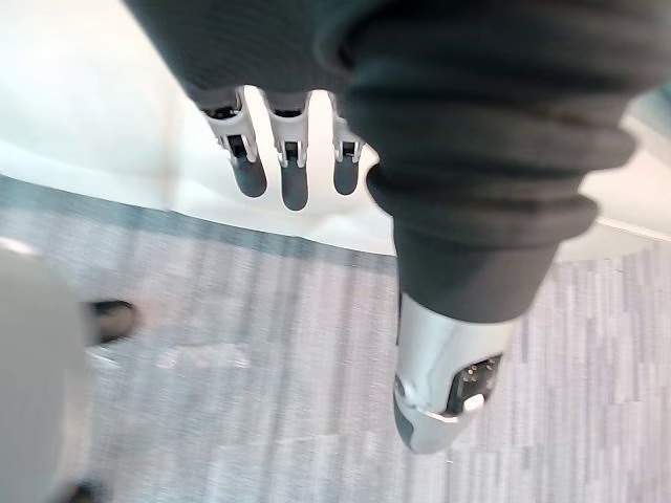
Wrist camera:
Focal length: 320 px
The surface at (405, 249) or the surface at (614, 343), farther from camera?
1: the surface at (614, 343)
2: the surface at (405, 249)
1
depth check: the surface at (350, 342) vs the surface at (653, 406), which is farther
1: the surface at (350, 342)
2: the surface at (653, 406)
2
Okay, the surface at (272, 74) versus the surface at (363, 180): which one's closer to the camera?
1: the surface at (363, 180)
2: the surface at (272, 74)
2
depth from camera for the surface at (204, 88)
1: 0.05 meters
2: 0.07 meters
2
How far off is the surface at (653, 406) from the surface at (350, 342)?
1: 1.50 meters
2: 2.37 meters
1
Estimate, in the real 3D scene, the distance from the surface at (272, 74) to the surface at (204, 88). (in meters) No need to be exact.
0.02 meters
